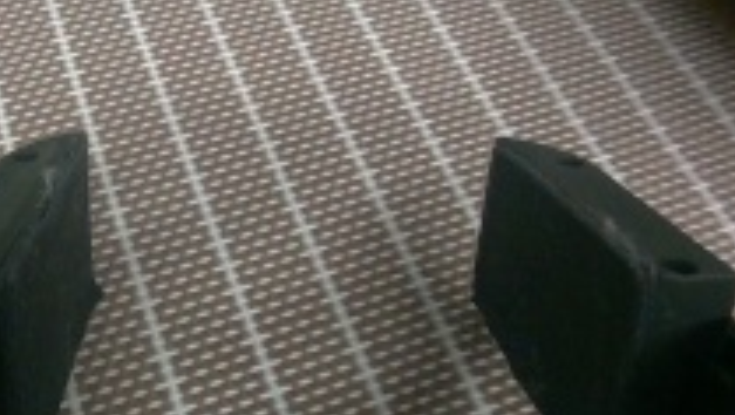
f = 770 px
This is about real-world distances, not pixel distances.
Between pixel (x=61, y=262) and pixel (x=374, y=47), the distance is 74 millimetres.
Between pixel (x=487, y=58) and pixel (x=43, y=184), the distance is 86 millimetres.
Between pixel (x=392, y=29) and pixel (x=659, y=219), the distance is 68 millimetres.
Measured from the camera, the closer of pixel (x=487, y=58) and pixel (x=659, y=219) is pixel (x=659, y=219).
